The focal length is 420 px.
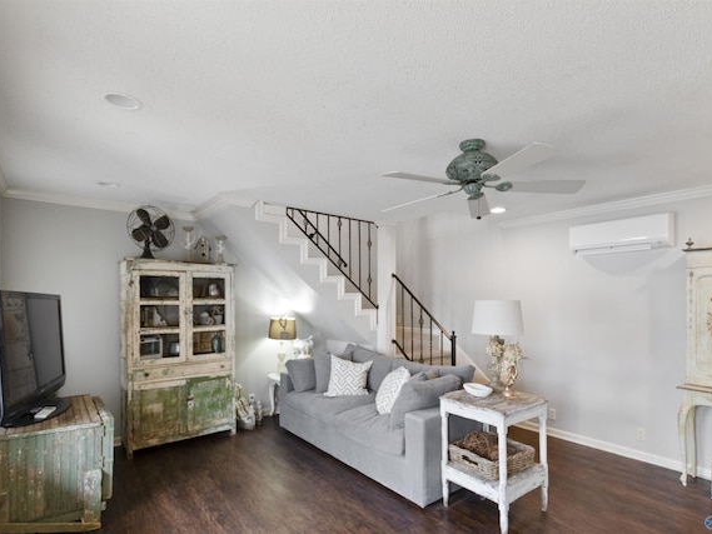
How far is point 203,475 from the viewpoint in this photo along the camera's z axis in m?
3.50

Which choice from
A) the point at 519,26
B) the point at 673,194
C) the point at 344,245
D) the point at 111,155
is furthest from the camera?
the point at 344,245

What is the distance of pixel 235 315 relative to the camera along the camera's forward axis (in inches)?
193

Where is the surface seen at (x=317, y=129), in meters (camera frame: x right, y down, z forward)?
(-0.21, -0.76, 2.30)

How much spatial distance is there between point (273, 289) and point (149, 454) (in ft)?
7.10

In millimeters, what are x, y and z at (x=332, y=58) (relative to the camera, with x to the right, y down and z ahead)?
(-92, -812, 1616)

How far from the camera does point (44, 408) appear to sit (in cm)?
286

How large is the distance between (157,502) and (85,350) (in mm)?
1802

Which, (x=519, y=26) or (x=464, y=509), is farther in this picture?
(x=464, y=509)

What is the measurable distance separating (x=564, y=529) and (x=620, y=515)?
19.1 inches

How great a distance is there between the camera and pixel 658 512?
2.91 m

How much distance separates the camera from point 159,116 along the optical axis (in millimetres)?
2161

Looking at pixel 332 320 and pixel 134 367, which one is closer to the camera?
pixel 134 367

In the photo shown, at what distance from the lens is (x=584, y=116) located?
2136mm

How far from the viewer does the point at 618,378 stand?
401 cm

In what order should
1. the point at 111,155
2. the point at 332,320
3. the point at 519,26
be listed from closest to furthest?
the point at 519,26, the point at 111,155, the point at 332,320

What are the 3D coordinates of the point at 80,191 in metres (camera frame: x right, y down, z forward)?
(-2.53, -0.69, 3.82)

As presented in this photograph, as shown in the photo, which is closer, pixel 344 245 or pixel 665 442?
pixel 665 442

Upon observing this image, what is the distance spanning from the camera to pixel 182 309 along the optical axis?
424 cm

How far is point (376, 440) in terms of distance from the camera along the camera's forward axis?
3.27m

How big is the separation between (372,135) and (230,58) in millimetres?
959

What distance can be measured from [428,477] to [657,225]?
114 inches

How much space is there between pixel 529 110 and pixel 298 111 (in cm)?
115
